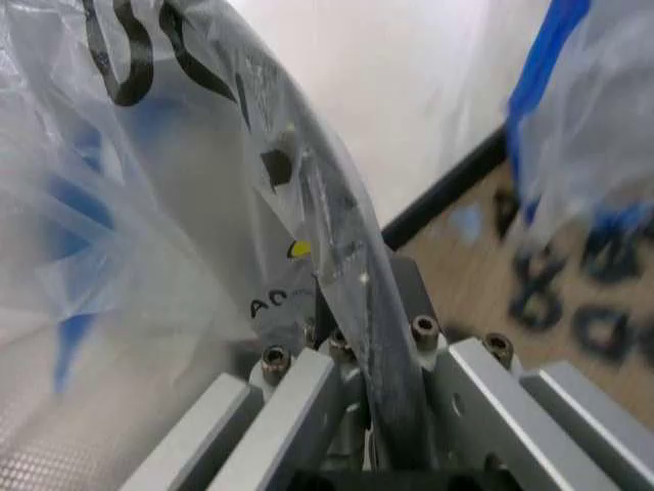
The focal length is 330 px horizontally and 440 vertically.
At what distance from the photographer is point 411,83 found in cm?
41.1

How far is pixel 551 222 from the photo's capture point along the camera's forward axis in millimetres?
424

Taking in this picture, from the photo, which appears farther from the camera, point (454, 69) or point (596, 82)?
point (454, 69)

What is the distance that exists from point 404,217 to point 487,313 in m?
0.161

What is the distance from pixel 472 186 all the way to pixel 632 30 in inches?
9.55

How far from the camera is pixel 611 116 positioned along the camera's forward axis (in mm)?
347

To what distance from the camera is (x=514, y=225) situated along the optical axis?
0.474m

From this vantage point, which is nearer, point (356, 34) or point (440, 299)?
point (356, 34)

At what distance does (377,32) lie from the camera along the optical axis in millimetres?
366

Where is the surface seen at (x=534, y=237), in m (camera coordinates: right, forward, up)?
(0.289, 0.449, 0.009)

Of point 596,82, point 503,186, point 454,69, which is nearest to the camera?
point 596,82

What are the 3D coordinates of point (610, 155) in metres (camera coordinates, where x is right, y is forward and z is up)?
(0.325, 0.371, 0.077)

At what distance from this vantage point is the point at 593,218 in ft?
1.370

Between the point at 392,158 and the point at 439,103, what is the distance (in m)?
0.079

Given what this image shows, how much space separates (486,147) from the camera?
19.74 inches

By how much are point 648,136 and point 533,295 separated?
0.171 meters

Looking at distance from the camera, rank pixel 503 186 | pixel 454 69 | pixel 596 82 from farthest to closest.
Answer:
pixel 503 186 > pixel 454 69 > pixel 596 82

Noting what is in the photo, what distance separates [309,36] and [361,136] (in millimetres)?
118

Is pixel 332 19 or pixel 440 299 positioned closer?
pixel 332 19

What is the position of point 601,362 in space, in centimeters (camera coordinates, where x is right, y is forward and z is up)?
(31.0, 36.6, -9.7)

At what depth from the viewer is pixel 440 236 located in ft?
1.719

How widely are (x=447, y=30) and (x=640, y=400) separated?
0.361 metres

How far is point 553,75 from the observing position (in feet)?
1.067
